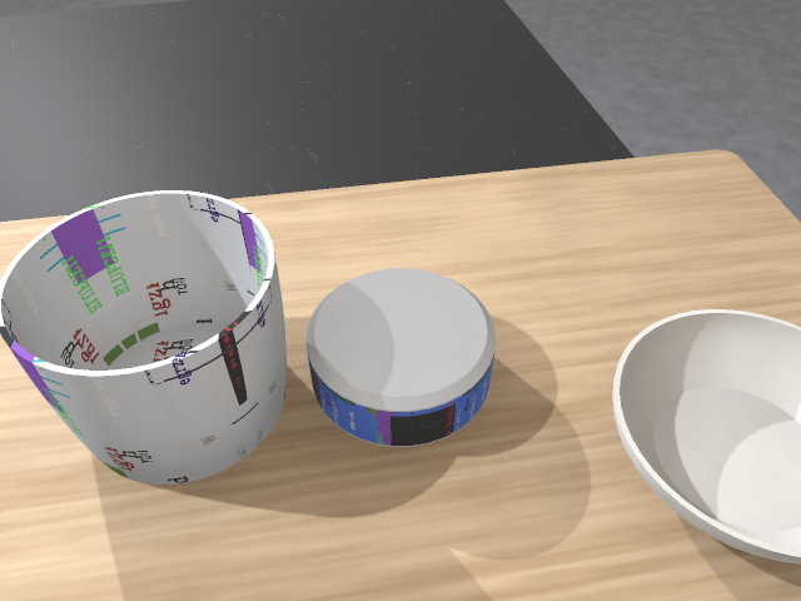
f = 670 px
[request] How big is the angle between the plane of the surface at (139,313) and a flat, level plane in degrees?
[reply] 84°
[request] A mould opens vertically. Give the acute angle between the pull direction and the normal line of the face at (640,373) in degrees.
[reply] 51°
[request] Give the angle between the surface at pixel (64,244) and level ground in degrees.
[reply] 90°
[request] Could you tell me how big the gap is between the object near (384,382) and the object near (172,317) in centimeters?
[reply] 0.9 cm
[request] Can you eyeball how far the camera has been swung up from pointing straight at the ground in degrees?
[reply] 45°
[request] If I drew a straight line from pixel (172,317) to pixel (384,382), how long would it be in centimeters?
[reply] 12.7 cm
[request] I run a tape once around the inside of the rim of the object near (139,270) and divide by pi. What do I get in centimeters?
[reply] 9.8 cm
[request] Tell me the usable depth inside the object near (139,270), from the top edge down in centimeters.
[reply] 7.7 cm
